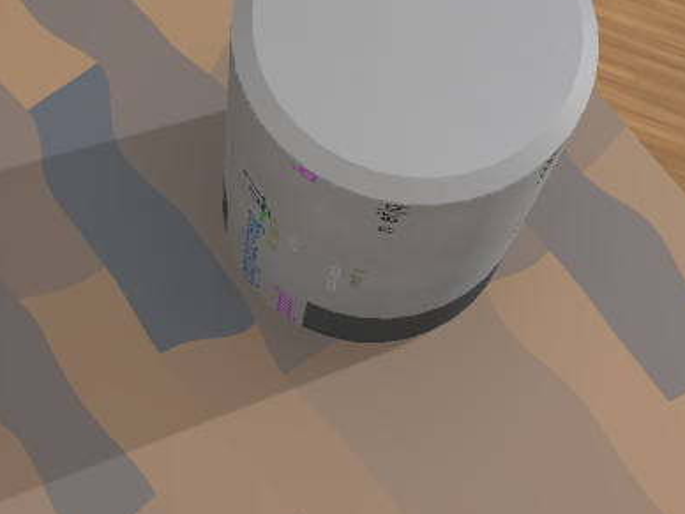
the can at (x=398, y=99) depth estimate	12.8 inches.
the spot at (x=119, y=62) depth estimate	17.4 inches.
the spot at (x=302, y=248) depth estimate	14.4 inches.
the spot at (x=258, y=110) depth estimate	12.8 inches.
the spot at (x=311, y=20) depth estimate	13.0 inches.
